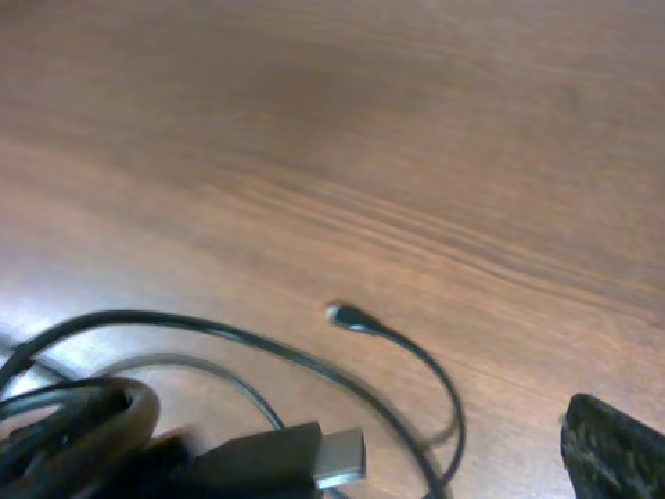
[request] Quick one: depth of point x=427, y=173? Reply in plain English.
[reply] Along the camera's viewing axis, point x=427, y=173 is 37.3 cm out.
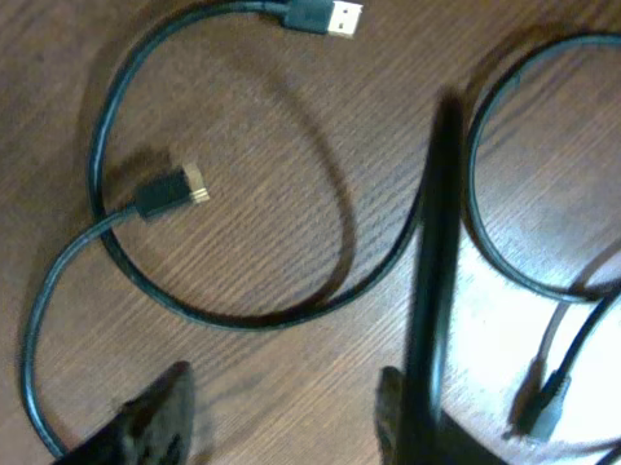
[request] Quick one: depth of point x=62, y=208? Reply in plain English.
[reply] Along the camera's viewing axis, point x=62, y=208 is 17.1 cm out.
